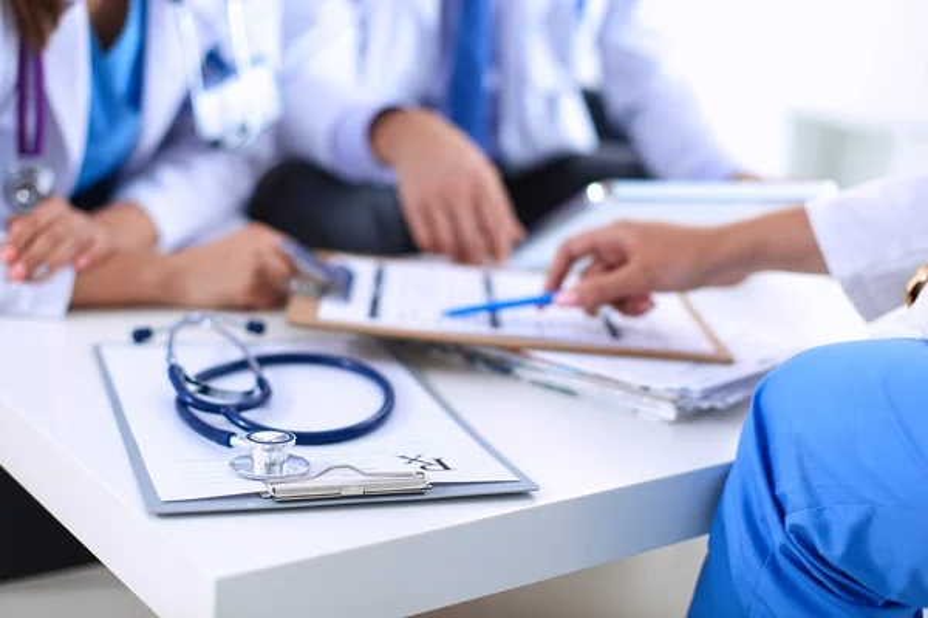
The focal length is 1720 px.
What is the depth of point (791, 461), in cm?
95.0
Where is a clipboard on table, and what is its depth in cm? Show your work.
Position in the image: (426, 280)
Edges: (293, 295), (726, 348)
Apparent size = √((726 − 293)² + (348 − 295)²) = 436 px
Real size ≈ 31.9 cm
Depth = focal length × real size / apparent size = 1720 × 31.9 / 436 = 125.8 cm
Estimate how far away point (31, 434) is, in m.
1.043
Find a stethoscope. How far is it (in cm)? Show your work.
Position in the image: (255, 397)
Edges: (132, 336), (364, 434)
Apparent size = √((364 − 132)² + (434 − 336)²) = 252 px
Real size ≈ 15.1 cm
Depth = focal length × real size / apparent size = 1720 × 15.1 / 252 = 103.1 cm
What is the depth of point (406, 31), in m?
1.949
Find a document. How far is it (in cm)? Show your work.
Position in the image: (293, 411)
Edges: (119, 405), (515, 479)
Apparent size = √((515 − 119)² + (479 − 405)²) = 403 px
Real size ≈ 24.8 cm
Depth = focal length × real size / apparent size = 1720 × 24.8 / 403 = 105.8 cm
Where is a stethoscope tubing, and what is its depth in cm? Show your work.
Position in the image: (265, 394)
Edges: (175, 402), (395, 397)
Apparent size = √((395 − 175)² + (402 − 397)²) = 220 px
Real size ≈ 13.2 cm
Depth = focal length × real size / apparent size = 1720 × 13.2 / 220 = 103.2 cm
